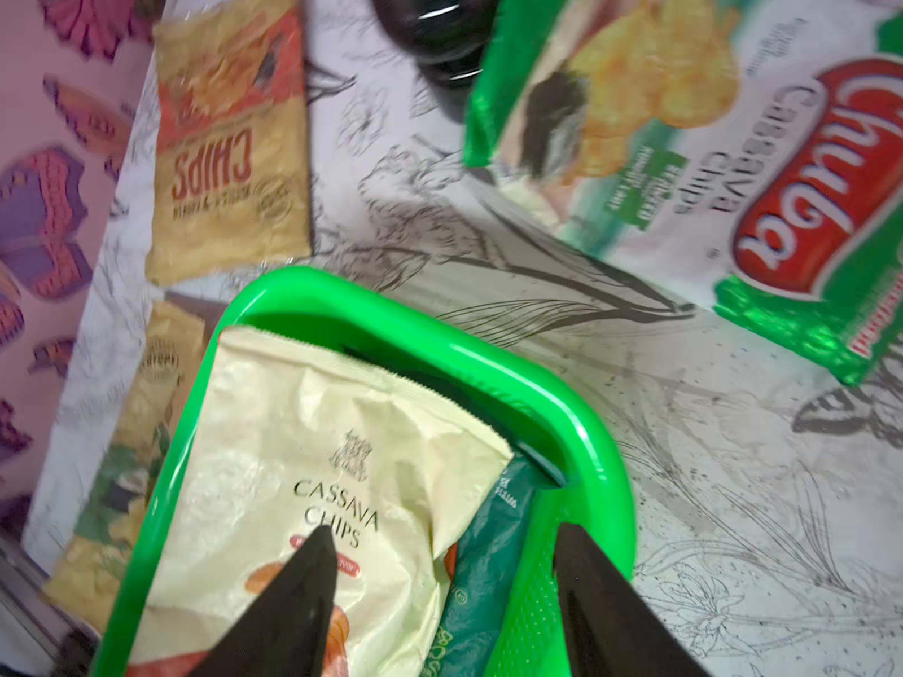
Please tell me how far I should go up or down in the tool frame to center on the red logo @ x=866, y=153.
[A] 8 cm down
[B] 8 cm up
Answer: B
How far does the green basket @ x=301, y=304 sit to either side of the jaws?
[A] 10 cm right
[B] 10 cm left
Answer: B
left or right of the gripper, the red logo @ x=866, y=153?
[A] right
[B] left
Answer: A
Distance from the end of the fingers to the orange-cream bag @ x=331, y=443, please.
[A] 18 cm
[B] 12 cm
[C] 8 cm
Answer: A
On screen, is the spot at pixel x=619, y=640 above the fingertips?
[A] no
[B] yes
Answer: A
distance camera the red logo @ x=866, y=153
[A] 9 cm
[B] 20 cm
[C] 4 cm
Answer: B
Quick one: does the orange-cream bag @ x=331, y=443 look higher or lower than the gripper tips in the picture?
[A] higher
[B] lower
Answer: A
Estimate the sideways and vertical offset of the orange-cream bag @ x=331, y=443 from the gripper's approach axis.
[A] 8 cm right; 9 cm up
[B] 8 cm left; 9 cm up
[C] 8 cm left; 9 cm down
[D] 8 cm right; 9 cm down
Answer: C
